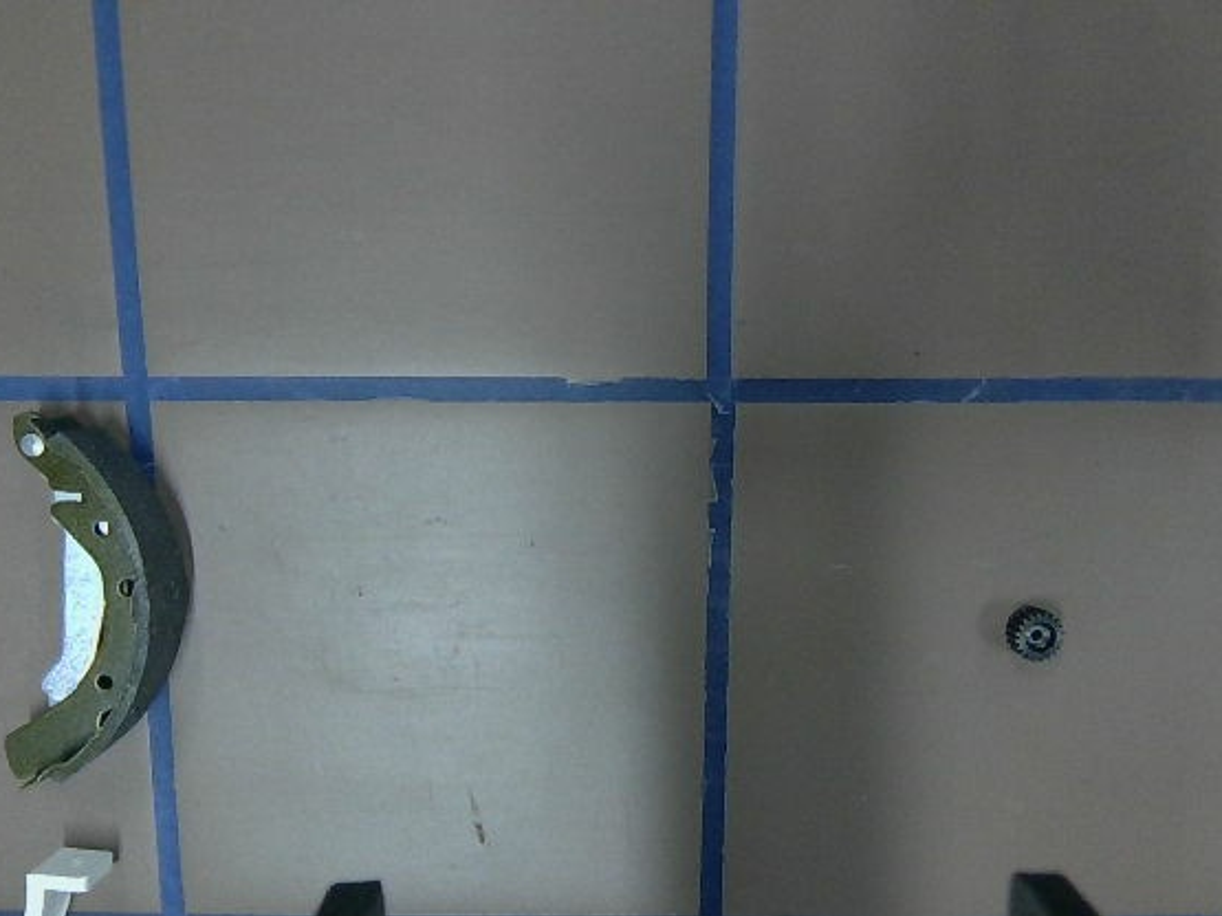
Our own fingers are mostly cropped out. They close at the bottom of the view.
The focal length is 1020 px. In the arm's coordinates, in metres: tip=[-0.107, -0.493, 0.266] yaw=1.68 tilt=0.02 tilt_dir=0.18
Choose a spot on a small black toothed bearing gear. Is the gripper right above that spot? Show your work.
Small black toothed bearing gear: pixel (1033, 628)
Where the gripper would land: (644, 584)
Error right in the image ≈ 0.162 m
Error up in the image ≈ -0.021 m
Image right, in the arm's axes = (cos(yaw), sin(yaw)) = (cos(1.68), sin(1.68)) = (-0.109, 0.994)
Image up, in the arm's axes = (-sin(yaw), cos(yaw)) = (-0.994, -0.109)
Move = error right × image right + error up × image up = 0.162 × (-0.109, 0.994) + (-0.021) × (-0.994, -0.109) = (0.003, 0.163) m
Target = tip + move = (-0.107, -0.493) + (0.003, 0.163) = (-0.104, -0.330) m
Distance to move = √(0.003² + 0.163²) = 0.163 m
Lined up (within 0.02 m)? 0.163 ≥ 0.02, so no
